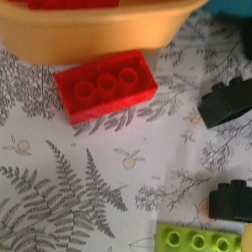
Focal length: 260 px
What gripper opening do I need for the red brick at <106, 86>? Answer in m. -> 0.036 m
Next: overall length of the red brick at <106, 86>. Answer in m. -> 0.064 m
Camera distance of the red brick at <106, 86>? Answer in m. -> 0.176 m
